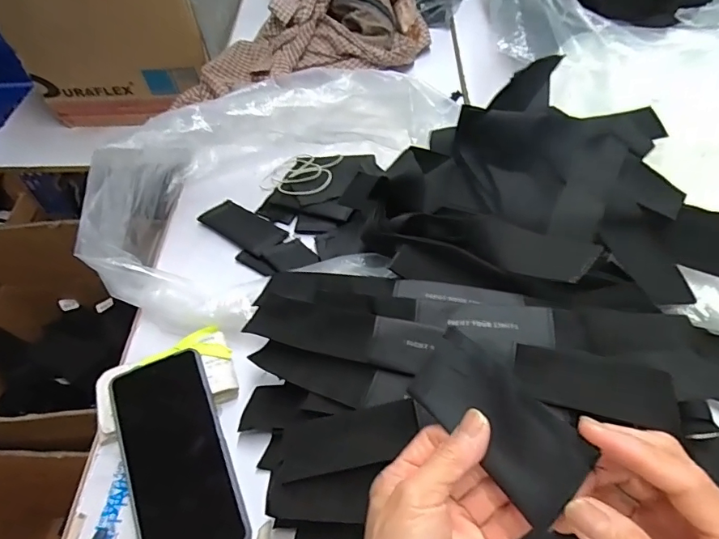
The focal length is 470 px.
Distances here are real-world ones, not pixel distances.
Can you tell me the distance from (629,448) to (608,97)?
38.2 cm

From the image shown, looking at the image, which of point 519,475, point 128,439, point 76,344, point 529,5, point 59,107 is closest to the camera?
point 519,475

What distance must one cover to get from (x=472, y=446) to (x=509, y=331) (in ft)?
0.415

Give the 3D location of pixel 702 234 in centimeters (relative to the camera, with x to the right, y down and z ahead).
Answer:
(29.0, -3.0, 39.9)

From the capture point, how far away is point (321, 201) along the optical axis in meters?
0.554

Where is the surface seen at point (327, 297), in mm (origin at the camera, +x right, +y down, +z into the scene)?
(-26, 23, 385)

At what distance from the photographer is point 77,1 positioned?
0.752 metres

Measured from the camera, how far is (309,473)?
334 millimetres

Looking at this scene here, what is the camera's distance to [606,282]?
0.392 metres

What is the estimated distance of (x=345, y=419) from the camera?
339 mm

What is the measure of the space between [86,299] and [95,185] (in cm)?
78.6

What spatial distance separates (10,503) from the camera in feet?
2.840

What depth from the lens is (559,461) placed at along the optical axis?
22.2cm

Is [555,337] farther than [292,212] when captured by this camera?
No

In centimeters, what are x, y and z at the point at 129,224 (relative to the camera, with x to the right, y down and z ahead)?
(-25.0, -4.9, 51.1)

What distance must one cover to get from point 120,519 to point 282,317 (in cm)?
20.3

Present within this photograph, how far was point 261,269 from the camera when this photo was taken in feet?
1.684

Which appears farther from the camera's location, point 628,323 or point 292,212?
point 292,212

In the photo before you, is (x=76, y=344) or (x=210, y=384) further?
(x=76, y=344)

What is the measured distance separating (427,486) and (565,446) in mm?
69

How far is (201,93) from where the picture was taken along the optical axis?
0.683 m

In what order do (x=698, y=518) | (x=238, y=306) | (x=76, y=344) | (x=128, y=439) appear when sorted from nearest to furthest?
(x=698, y=518) → (x=128, y=439) → (x=238, y=306) → (x=76, y=344)

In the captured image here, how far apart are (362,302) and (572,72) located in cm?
34.3
